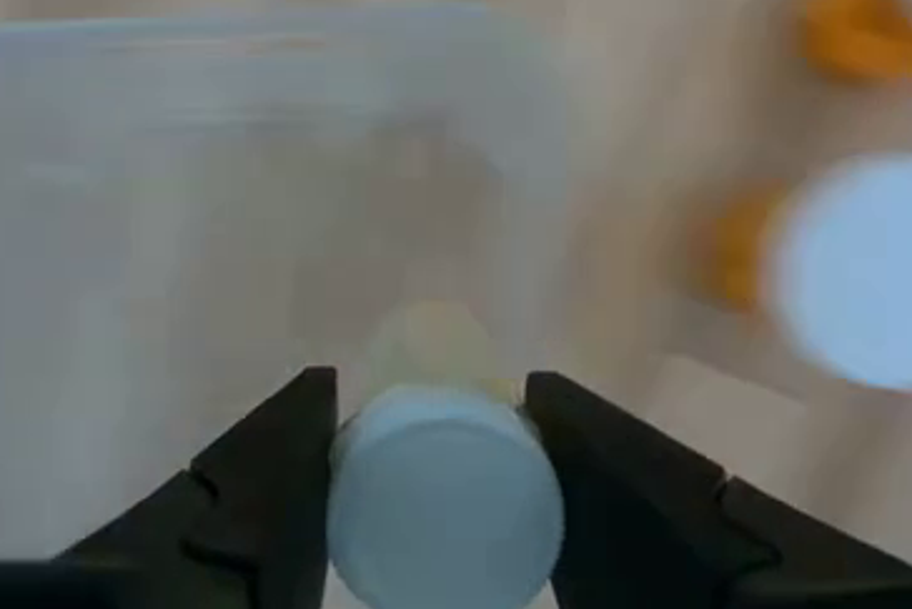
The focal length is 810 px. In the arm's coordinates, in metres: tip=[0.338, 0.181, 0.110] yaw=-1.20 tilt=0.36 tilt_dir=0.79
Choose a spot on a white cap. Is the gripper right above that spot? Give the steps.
White cap: pixel (447, 515)
Spot straight below the gripper: (447, 416)
Gap right in the picture ≈ 0.001 m
Gap up in the picture ≈ -0.005 m
Picture right, in the arm's axes = (cos(yaw), sin(yaw)) = (cos(-1.20), sin(-1.20)) = (0.362, -0.932)
Picture up, in the arm's axes = (-sin(yaw), cos(yaw)) = (0.932, 0.362)
Move = gap right × picture right + gap up × picture up = 0.001 × (0.362, -0.932) + (-0.005) × (0.932, 0.362) = (-0.004, -0.003) m
Target = tip + move = (0.338, 0.181) + (-0.004, -0.003) = (0.334, 0.178) m
Length of the move = √((-0.004)² + (-0.003)²) = 0.005 m
Lined up (within 0.02 m)? 0.005 < 0.02, so yes
